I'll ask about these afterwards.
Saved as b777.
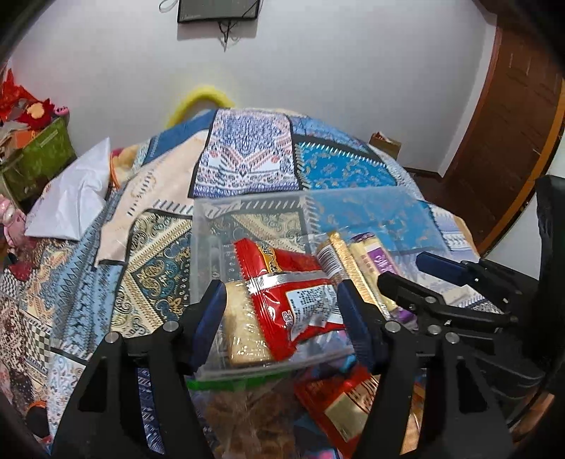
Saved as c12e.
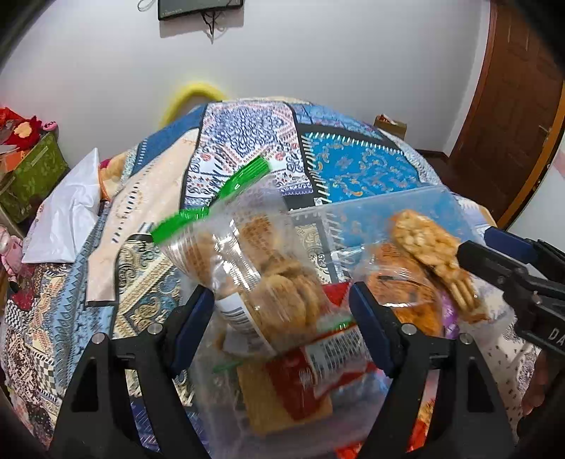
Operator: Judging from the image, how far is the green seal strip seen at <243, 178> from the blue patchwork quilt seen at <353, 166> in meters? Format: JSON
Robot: {"value_m": 0.257}
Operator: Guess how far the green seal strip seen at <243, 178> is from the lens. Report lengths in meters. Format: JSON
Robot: {"value_m": 0.115}
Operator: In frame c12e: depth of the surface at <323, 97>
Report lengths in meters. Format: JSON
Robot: {"value_m": 1.101}
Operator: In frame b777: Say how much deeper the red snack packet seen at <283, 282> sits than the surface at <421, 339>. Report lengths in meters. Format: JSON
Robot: {"value_m": 0.085}
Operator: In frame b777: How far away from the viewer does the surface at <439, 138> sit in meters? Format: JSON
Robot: {"value_m": 1.447}
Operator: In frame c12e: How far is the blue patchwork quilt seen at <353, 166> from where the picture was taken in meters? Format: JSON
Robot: {"value_m": 0.323}
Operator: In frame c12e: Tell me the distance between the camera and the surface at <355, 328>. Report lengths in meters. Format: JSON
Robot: {"value_m": 0.123}
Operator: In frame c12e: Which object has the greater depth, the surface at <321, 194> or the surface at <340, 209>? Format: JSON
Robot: {"value": "surface at <321, 194>"}
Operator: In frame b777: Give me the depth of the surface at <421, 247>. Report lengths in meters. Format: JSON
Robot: {"value_m": 0.282}
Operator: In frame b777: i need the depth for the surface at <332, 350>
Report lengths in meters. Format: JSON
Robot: {"value_m": 0.187}
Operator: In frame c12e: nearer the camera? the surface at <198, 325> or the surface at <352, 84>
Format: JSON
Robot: {"value": "surface at <198, 325>"}
